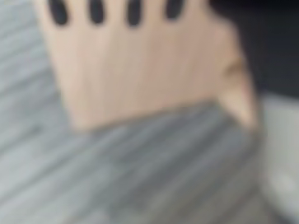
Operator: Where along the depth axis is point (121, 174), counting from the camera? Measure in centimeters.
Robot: That's 52.9 centimeters.
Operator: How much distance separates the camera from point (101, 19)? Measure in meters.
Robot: Its depth is about 0.177 meters.
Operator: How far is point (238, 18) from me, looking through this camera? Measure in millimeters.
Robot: That's 92 millimeters.
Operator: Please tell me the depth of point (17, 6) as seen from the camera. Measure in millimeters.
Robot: That's 788 millimeters.
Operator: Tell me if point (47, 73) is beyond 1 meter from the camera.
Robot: No
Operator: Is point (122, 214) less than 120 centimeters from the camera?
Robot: Yes
